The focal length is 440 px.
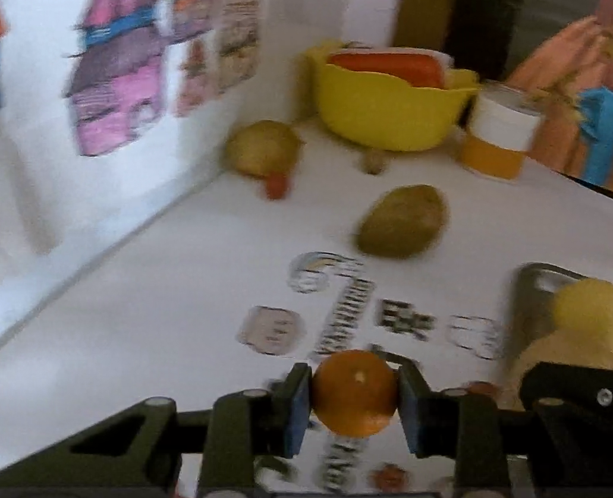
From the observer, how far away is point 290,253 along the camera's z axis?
321mm

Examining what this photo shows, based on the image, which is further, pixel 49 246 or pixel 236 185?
pixel 236 185

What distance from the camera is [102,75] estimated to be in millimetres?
222

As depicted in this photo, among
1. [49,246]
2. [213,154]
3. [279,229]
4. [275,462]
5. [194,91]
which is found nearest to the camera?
[275,462]

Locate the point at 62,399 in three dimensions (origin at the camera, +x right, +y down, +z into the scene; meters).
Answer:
(-0.127, 0.075, 0.192)

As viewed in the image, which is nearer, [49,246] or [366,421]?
[366,421]

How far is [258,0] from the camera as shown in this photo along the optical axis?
350 millimetres

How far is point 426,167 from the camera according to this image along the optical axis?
0.48 m

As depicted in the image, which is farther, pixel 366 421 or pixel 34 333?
pixel 34 333

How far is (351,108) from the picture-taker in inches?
18.02

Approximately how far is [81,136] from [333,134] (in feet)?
1.15

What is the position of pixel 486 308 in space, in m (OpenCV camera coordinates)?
(0.128, 0.042, 0.294)

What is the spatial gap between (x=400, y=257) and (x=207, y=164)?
0.607 feet

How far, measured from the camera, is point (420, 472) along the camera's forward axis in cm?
18.6

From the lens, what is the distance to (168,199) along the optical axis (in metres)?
0.35

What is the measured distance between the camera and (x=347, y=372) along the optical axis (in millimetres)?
138

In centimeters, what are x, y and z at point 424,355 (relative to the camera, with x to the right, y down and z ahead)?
(7.0, 6.4, 25.2)

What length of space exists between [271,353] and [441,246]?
0.18m

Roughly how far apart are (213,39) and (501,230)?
307 mm

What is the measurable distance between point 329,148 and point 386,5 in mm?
265

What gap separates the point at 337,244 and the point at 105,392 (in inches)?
7.95

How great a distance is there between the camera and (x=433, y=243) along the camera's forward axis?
355 mm

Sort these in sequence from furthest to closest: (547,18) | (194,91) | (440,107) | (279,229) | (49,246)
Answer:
(547,18) > (440,107) > (279,229) > (194,91) > (49,246)
